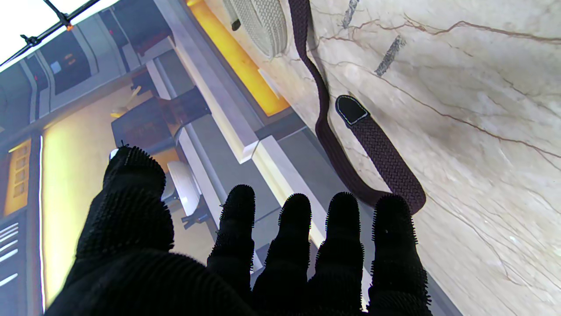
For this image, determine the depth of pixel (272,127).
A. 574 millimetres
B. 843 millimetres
A
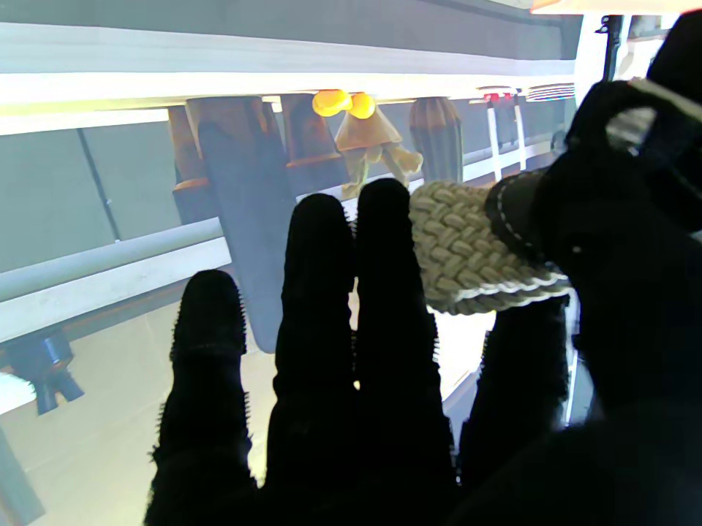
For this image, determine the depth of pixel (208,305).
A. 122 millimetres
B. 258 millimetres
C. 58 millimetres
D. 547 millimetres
A
